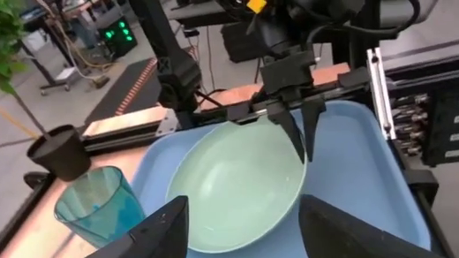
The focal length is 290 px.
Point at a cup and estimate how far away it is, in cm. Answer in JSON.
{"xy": [99, 210], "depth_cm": 32.6}
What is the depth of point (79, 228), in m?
0.325
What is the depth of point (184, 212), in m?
0.097
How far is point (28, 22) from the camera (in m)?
4.075
